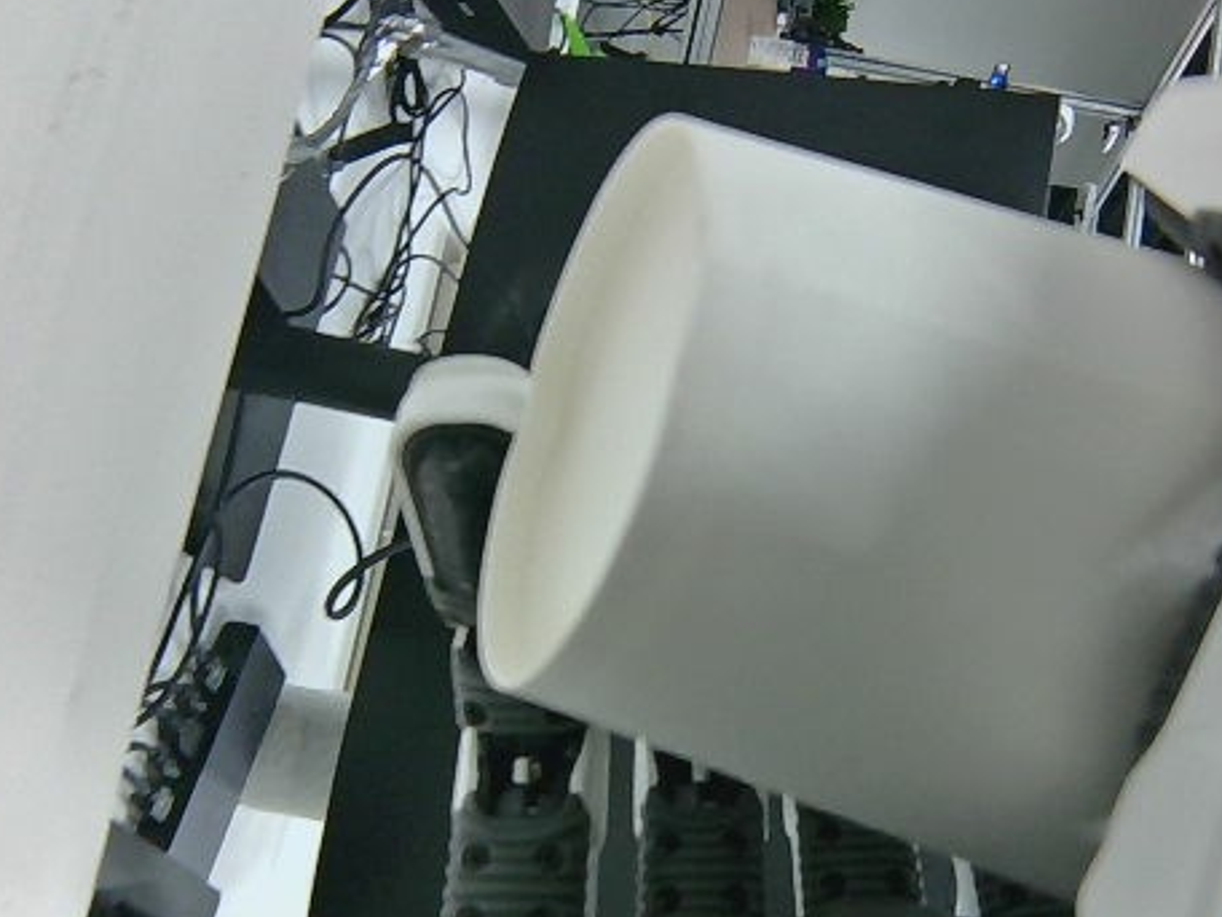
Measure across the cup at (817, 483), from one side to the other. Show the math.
Physical span ≈ 6.0 cm
Edge pixels: (715, 768), (924, 187)
Span in pixels = sqrt((924 - 715)^2 + (768 - 187)^2) = 617 px
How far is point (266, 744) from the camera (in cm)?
75.4
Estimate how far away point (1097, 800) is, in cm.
11.4
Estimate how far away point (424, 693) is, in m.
0.640
